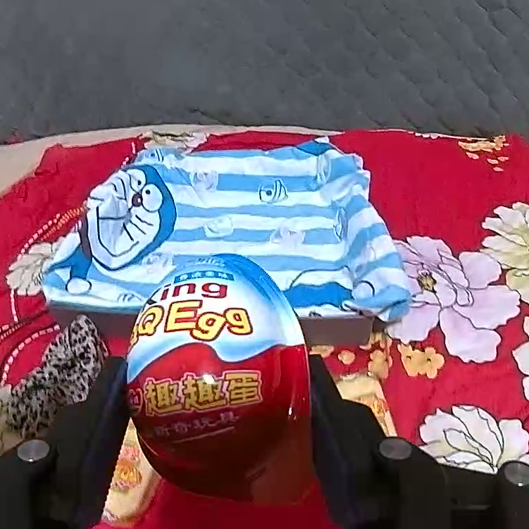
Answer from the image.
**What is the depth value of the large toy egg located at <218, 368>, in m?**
I'd estimate 0.095 m.

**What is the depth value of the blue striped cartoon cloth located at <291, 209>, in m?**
I'd estimate 0.498 m.

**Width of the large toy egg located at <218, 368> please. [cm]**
The large toy egg located at <218, 368>: about 4.4 cm.

